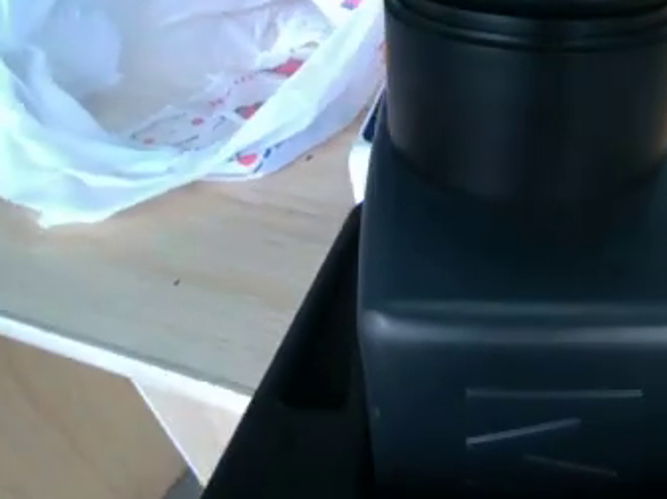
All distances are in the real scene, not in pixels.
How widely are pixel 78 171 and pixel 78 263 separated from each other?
87mm

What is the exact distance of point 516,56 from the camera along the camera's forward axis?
61 mm

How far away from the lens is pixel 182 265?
41.3 centimetres

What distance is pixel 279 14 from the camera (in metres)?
0.69

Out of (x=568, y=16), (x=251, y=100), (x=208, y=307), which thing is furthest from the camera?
(x=251, y=100)

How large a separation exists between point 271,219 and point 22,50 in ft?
0.90

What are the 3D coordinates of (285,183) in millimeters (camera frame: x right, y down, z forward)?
(-32, -44, 461)

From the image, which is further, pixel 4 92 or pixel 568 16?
pixel 4 92

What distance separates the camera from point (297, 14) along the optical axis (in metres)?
0.67

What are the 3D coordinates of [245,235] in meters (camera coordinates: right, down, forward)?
(-0.053, -0.008, 0.421)

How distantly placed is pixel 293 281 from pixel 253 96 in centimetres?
26.8

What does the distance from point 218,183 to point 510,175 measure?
1.403ft

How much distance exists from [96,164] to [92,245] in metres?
0.08

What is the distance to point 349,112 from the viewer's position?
19.61 inches

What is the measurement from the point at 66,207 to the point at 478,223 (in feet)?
1.48

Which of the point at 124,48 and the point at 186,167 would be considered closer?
the point at 186,167

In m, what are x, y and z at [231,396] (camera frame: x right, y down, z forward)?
(-0.047, 0.071, 0.325)

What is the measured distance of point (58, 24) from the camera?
23.18 inches

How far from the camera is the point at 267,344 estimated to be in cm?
34.1

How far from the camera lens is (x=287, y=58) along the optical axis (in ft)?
2.13

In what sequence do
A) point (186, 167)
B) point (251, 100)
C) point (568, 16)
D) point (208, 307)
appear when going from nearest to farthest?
1. point (568, 16)
2. point (208, 307)
3. point (186, 167)
4. point (251, 100)

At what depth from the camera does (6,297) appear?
433 millimetres

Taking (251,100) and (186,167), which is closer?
(186,167)
